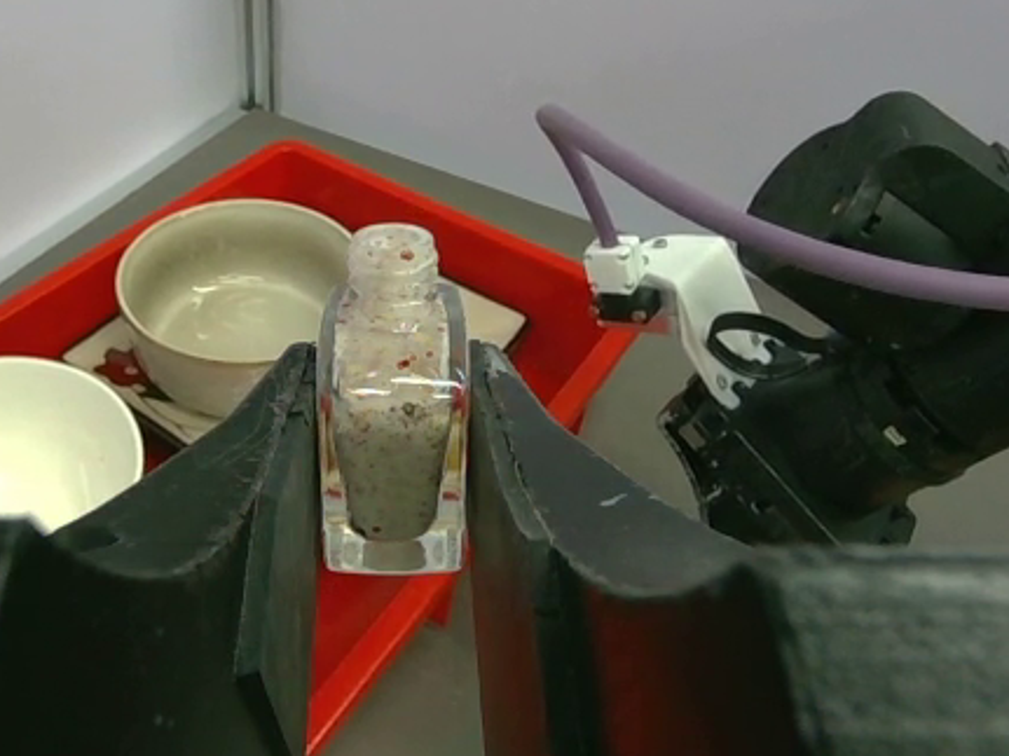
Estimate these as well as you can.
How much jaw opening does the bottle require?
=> 0.8 inches
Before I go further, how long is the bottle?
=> 2.0 inches
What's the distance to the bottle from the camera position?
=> 4.8 inches
